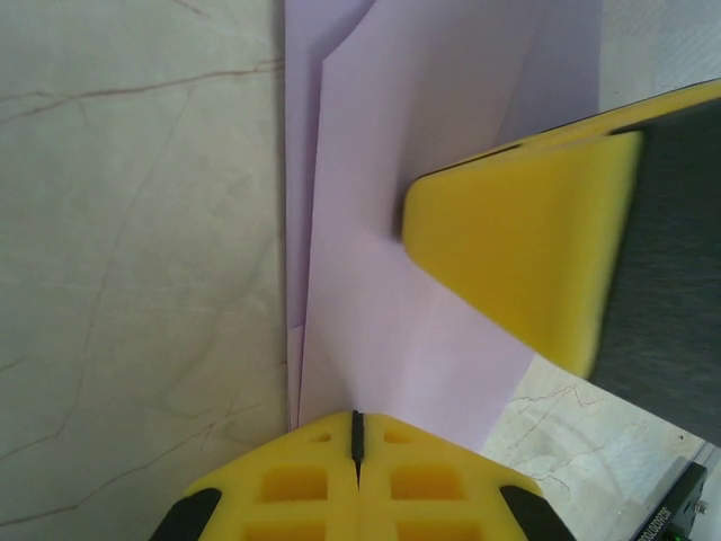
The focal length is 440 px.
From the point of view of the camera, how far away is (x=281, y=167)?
70 millimetres

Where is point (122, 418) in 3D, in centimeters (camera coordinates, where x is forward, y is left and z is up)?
(6.4, 3.4, -2.1)

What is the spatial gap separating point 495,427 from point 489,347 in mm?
30

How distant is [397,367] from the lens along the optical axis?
0.330ft

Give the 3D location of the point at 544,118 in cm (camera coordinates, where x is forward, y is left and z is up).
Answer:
(11.3, -4.9, 4.0)

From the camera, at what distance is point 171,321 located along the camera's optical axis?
6.5 cm

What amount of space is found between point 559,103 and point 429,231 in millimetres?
66

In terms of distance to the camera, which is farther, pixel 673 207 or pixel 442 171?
pixel 442 171

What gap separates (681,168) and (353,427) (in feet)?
0.211

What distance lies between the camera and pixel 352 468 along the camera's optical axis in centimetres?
6.9

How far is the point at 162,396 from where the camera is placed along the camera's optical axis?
67 millimetres

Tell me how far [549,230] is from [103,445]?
0.071 meters

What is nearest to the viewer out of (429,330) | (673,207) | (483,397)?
(673,207)

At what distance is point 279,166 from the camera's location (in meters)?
0.070

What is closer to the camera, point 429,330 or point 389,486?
point 389,486

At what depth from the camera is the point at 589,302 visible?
0.199 feet

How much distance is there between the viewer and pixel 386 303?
9.3 centimetres

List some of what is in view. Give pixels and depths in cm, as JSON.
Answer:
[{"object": "paper", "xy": [394, 170], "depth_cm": 8.5}]
